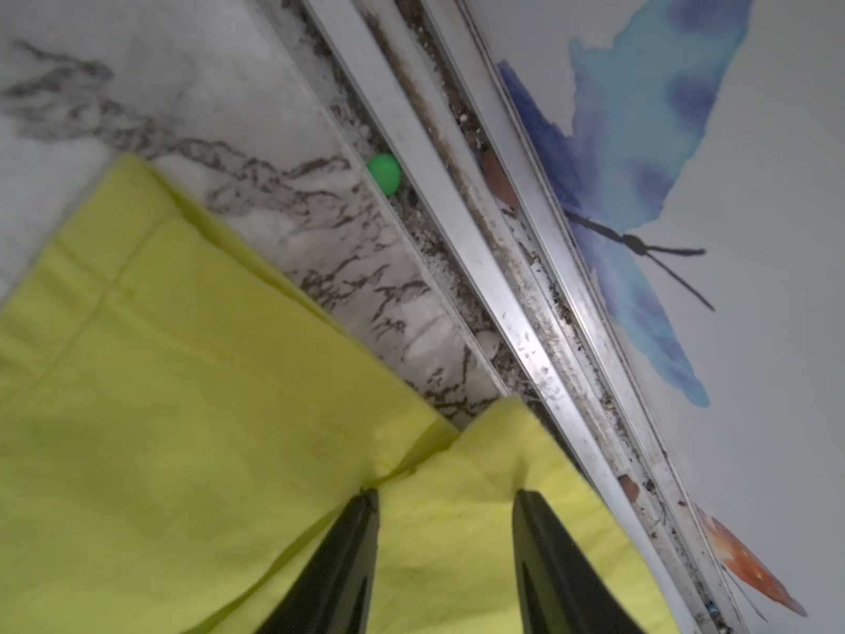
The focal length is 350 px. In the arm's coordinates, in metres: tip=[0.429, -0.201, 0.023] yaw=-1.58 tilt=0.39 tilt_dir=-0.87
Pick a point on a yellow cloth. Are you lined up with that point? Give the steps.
Yellow cloth: at (165, 419)
Spot straight below the gripper: (434, 506)
Error right in the image ≈ -0.060 m
Error up in the image ≈ 0.031 m
Image right, in the arm's axes = (cos(yaw), sin(yaw)) = (cos(-1.58), sin(-1.58)) = (-0.009, -1.000)
Image up, in the arm's axes = (-sin(yaw), cos(yaw)) = (1.000, -0.009)
Move = error right × image right + error up × image up = -0.060 × (-0.009, -1.000) + 0.031 × (1.000, -0.009) = (0.032, 0.060) m
Target = tip + move = (0.429, -0.201) + (0.032, 0.060) = (0.461, -0.141) m
Length of the move = √(0.032² + 0.060²) = 0.068 m
Lined up (within 0.02 m)? 0.068 ≥ 0.02, so no
